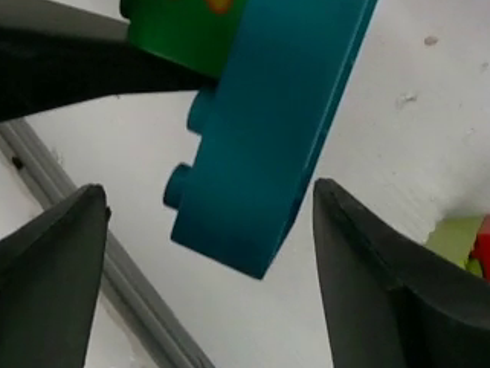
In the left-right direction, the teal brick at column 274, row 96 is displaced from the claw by 13 mm to the right.
